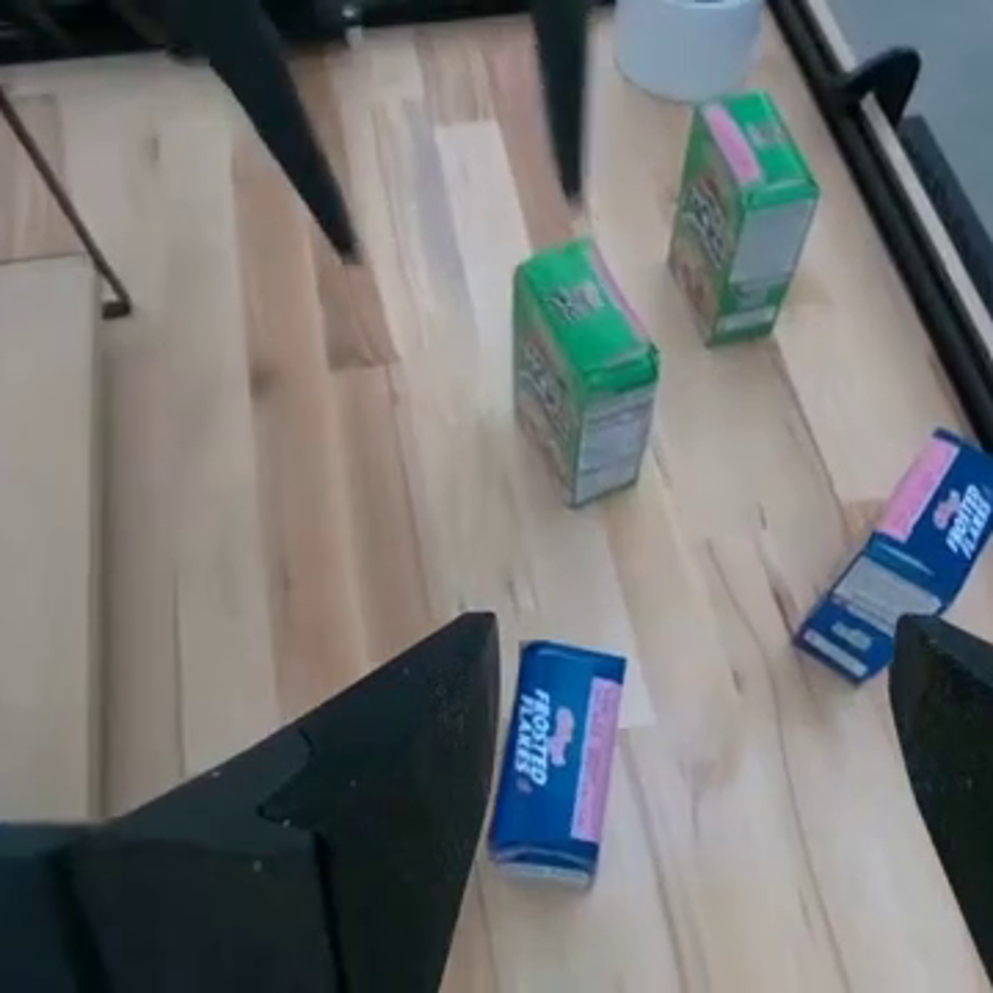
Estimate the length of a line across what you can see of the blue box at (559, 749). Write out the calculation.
Physical span ≈ 8.0 cm
Edge pixels: (538, 875), (577, 646)
Span in pixels = √((577 − 538)² + (875 − 646)²) = 232 px
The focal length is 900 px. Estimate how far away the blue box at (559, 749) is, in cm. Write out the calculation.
Depth = focal length × physical span / span in pixels = 900 × 8.0 / 232 = 31.0 cm
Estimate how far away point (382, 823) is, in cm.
6.7
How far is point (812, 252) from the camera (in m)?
0.584
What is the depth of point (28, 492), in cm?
42.2
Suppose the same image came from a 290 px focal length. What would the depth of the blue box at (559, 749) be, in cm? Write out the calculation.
Depth = focal length × physical span / span in pixels = 290 × 8.0 / 232 = 10.0 cm
